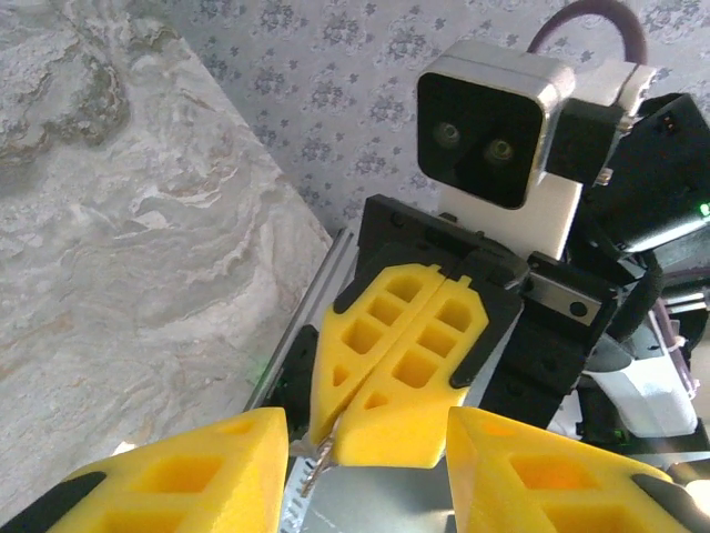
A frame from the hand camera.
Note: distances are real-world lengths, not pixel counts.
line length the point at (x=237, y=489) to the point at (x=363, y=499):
581 mm
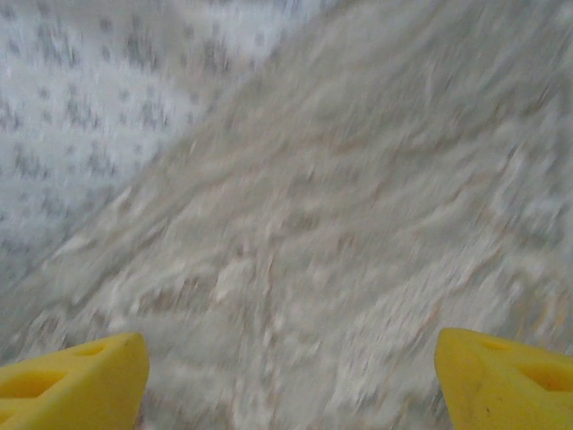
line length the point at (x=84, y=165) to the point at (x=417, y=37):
459 mm
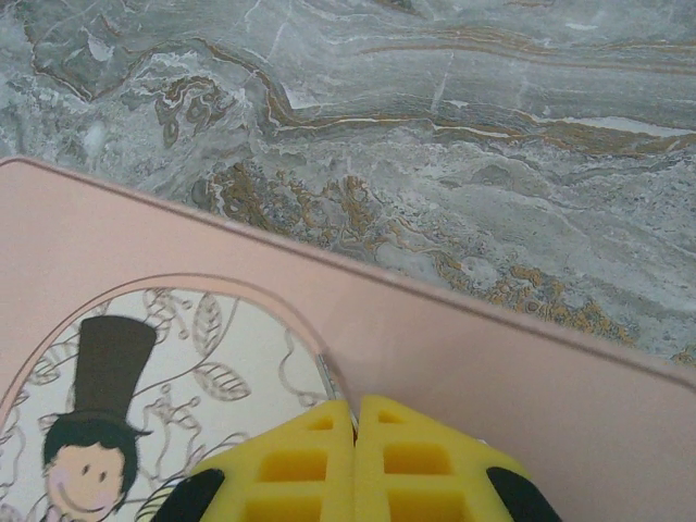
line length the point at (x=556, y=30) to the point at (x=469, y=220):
110 mm
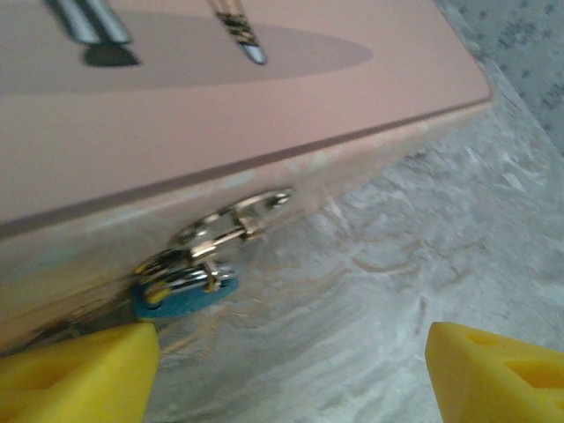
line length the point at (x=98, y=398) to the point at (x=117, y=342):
12 mm
